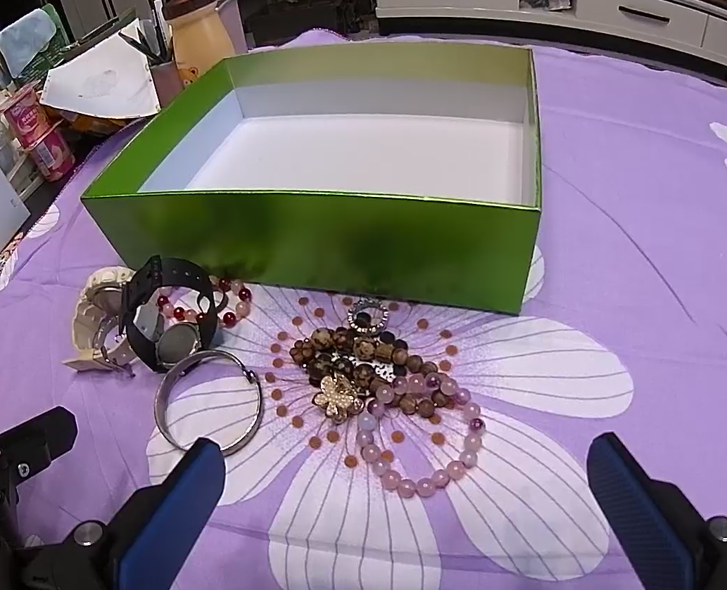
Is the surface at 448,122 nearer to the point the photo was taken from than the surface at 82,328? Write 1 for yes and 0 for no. 0
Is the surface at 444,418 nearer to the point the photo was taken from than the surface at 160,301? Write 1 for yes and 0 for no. 1
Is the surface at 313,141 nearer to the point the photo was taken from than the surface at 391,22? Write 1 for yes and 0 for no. 1
